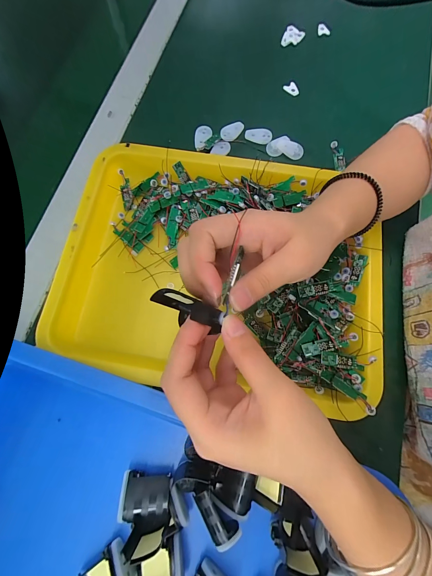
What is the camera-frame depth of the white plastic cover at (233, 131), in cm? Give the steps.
Edges: (220, 136), (244, 127)
Real size across the line of sight ≈ 3.5 cm
Size in the image = √((244 - 220)² + (136 - 127)²) = 26 px
Focal length ≈ 260 px
Depth = focal length · real size / size in the image = 260 · 3.5 / 26 = 35.0 cm
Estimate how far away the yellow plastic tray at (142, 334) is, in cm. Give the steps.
Edges: (56, 267), (383, 326)
Real size across the line of sight ≈ 35.9 cm
Size in the image = √((383 - 56)² + (326 - 267)²) = 332 px
Depth = focal length · real size / size in the image = 260 · 35.9 / 332 = 28.1 cm
